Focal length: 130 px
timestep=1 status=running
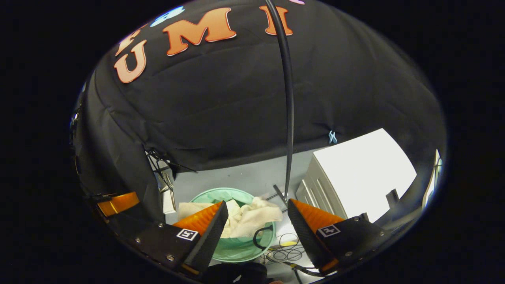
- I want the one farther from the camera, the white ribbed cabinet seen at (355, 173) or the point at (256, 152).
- the point at (256, 152)
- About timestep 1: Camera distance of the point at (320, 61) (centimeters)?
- 57.3 cm
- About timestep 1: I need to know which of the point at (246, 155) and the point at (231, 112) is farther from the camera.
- the point at (246, 155)
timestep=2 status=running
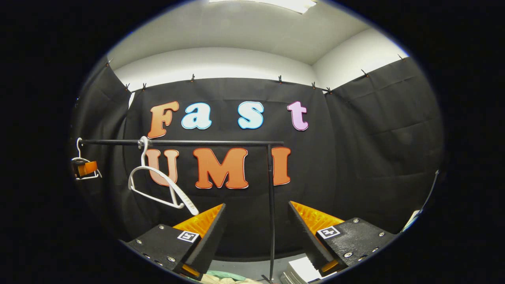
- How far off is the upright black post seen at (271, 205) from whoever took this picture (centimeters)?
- 42.2 cm
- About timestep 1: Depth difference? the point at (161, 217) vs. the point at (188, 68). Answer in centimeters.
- 23.4 cm
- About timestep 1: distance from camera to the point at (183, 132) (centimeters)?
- 81.9 cm
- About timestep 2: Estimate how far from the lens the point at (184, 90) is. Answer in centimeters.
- 90.5 cm
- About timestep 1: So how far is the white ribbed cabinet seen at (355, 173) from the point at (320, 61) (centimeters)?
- 79.9 cm
